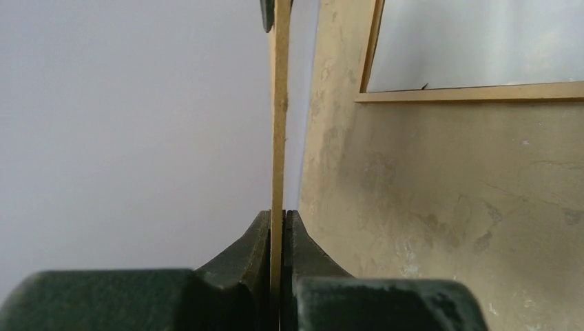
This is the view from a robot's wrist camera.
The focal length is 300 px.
pixel (366, 55) compared to pixel (269, 83), nearer - Pixel (366, 55).
depth reading for pixel (470, 98) - 37 centimetres.
pixel (429, 229) distance from lens - 41 centimetres.
pixel (437, 15) camera distance - 43 centimetres.
larger camera distance pixel (259, 312) or pixel (359, 194) - Pixel (359, 194).
real distance pixel (269, 83) to pixel (429, 229) - 48 centimetres.
